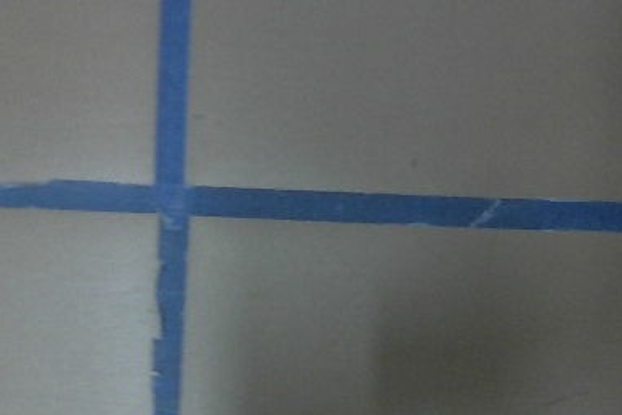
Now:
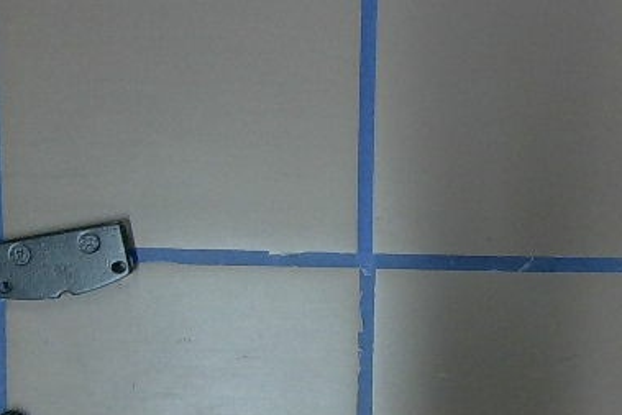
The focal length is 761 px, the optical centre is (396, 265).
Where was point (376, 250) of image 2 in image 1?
[192, 179]
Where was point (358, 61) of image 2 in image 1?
out of view
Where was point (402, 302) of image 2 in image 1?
[243, 283]
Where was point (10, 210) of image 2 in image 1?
out of view
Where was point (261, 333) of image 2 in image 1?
out of view
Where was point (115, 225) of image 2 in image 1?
out of view
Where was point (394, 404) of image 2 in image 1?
out of view
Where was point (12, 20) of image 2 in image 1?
out of view
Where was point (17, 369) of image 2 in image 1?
out of view
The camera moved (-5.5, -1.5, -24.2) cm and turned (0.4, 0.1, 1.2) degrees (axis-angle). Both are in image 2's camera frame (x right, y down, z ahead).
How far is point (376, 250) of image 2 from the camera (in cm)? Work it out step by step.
Same point in image 1: (192, 179)
Lens distortion: small
Corrected for the turn = (192, 179) rotated by (-0.4, -0.1, -1.2) degrees = (189, 189)
Parallax in x = 189 - 376 = -187 px
Pixels from centre = 189 - 396 = -207 px
Depth = (focal length * move right - pixels from centre * move ahead) / parallax = (761 * (-5.5) - (-207) * (-24.2)) / (-187) = (-4185.5 - 5009.4) / (-187) = -9194.9 / (-187) = 49.2 cm
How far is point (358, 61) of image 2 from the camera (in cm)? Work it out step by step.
Same point in image 1: out of view, so can't triangulate
Depth by eye: about 48.0 cm
